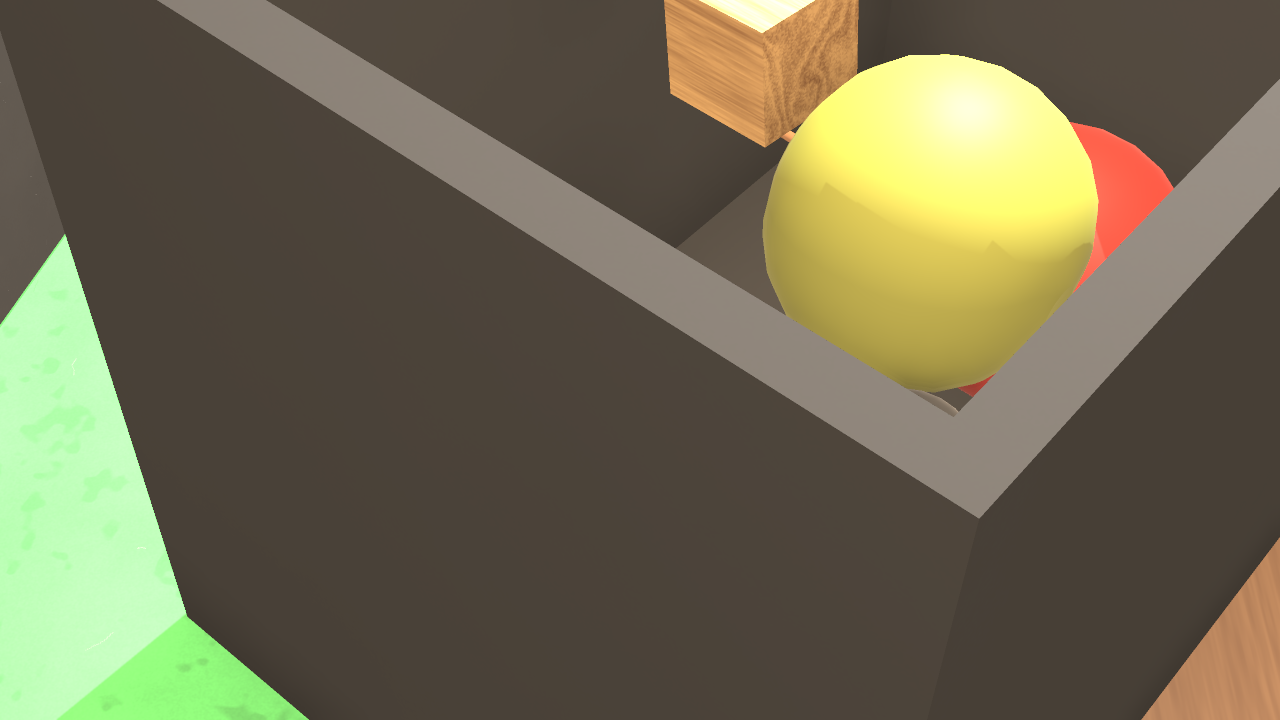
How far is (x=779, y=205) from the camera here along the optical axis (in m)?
0.392

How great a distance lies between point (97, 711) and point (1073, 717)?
0.237 metres

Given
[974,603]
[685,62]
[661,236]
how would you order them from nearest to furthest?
[974,603] < [685,62] < [661,236]

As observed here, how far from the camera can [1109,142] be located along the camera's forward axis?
1.518 ft

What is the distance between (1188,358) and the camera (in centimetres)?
25.6

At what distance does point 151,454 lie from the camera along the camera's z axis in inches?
15.70

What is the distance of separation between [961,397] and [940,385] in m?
0.111

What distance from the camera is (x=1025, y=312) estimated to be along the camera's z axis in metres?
0.380

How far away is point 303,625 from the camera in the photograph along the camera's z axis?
39.7cm

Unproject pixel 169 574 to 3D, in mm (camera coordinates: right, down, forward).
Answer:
(-123, 56, 467)

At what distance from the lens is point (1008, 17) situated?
1.789 ft

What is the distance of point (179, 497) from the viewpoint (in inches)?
15.88

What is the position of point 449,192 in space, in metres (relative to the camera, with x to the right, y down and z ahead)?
(-0.026, -0.023, 0.245)

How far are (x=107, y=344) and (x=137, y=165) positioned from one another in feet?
0.249

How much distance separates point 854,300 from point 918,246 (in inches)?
0.74

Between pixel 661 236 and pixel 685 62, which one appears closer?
pixel 685 62

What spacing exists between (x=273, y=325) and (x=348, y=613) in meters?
0.085

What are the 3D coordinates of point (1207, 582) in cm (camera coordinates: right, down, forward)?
(12.8, 5.0, 40.5)

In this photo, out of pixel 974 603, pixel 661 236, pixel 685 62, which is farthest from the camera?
pixel 661 236

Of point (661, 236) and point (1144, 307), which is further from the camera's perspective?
point (661, 236)

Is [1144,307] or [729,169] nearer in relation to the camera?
[1144,307]

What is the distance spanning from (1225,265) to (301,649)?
0.791 feet

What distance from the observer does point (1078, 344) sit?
225mm
